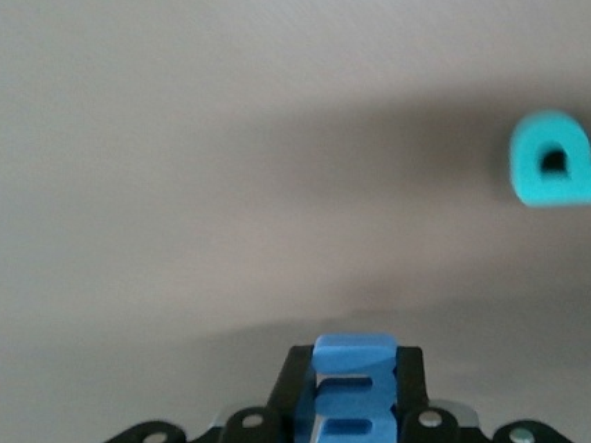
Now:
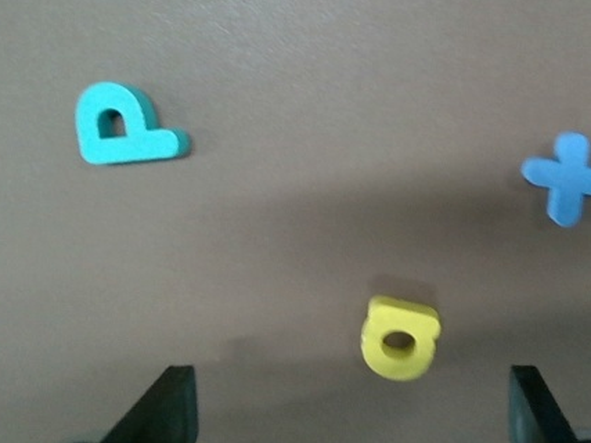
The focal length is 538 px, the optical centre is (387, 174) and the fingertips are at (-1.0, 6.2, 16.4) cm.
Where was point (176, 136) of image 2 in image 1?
out of view
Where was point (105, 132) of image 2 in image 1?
[543, 170]
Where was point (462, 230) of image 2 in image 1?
out of view
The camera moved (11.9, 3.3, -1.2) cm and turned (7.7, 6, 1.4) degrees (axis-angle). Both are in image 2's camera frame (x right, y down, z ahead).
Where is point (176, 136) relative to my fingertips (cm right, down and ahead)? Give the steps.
Match in image 1: out of view, so can't triangulate
Estimated depth ≈ 17.0 cm
Right of the camera = (x - centre x) * depth / focal length = (176 - 387) * 17.0 / 538 = -6.7 cm
Down from the camera = (y - centre y) * depth / focal length = (136 - 174) * 17.0 / 538 = -1.2 cm
From the fingertips = (right, down, depth) - fingertips = (-6.7, -1.2, 17.0) - (-1.0, 6.2, 16.4) = (-5.7, -7.4, 0.6) cm
Between the fingers? no
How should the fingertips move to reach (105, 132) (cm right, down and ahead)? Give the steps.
Match in image 1: (543, 170)
Lens distortion: small
Corrected for the turn = (543, 170) rotated by (-7.7, -6, -1.4) degrees = (485, 239)
Shift in x = 485 - 105 = 380 px
Pixels from centre = 485 - 387 = 98 px
Depth = (focal length * move right - pixels from centre * move ahead) / shift = (538 * 11.9 - 98 * (-1.2)) / 380 = (6402.2 - (-117.6)) / 380 = 6519.8 / 380 = 17.2 cm
Right of the camera = (x - centre x) * depth / focal length = (105 - 387) * 17.2 / 538 = -9.0 cm
Down from the camera = (y - centre y) * depth / focal length = (132 - 174) * 17.2 / 538 = -1.3 cm
From the fingertips = (right, down, depth) - fingertips = (-9.0, -1.3, 17.2) - (-1.0, 6.2, 16.4) = (-8.0, -7.5, 0.8) cm
Between the fingers? no
